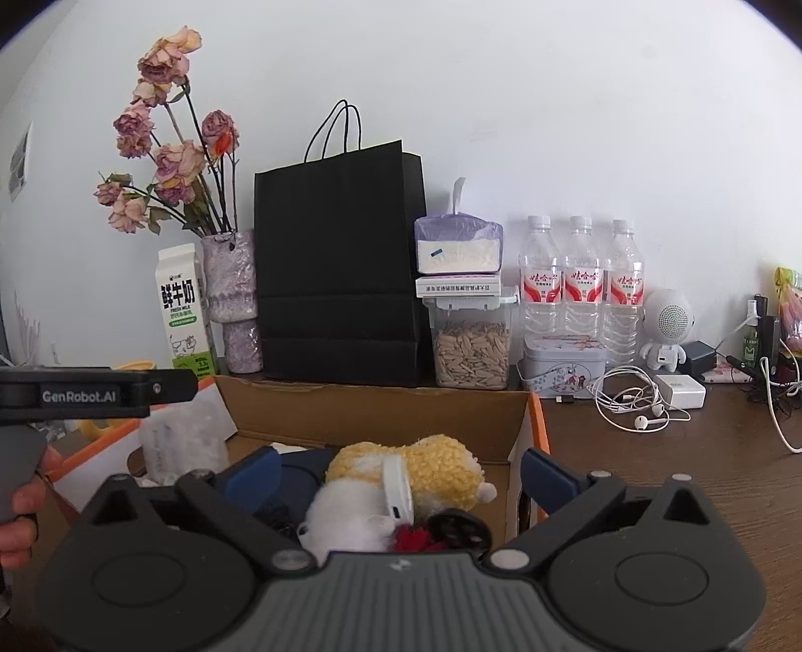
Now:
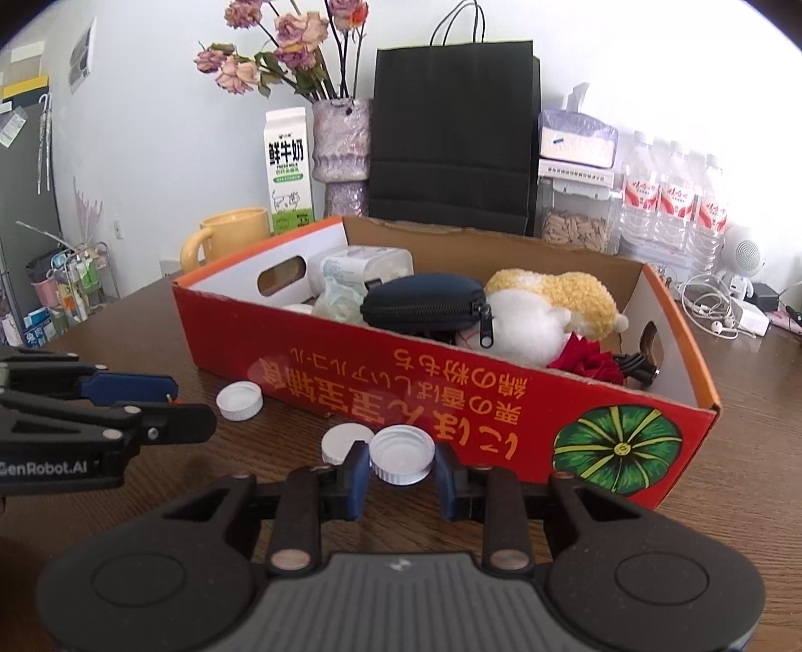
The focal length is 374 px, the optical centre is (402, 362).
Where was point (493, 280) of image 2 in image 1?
[333, 462]
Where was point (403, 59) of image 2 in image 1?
[278, 182]
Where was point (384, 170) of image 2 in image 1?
[270, 307]
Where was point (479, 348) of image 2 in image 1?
hidden
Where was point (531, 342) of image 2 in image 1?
hidden
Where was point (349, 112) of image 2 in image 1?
[232, 247]
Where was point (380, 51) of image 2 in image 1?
[257, 175]
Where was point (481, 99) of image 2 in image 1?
[355, 217]
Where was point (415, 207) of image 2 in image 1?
[305, 344]
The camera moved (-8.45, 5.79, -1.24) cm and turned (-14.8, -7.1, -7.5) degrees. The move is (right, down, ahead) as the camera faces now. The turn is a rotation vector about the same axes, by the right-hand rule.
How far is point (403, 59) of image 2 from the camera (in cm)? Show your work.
Same point in image 1: (278, 182)
Lens distortion: too large to triangulate
Estimated depth ~ 42.7 cm
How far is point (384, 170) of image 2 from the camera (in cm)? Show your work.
Same point in image 1: (270, 307)
Lens distortion: too large to triangulate
Estimated depth ~ 53.0 cm
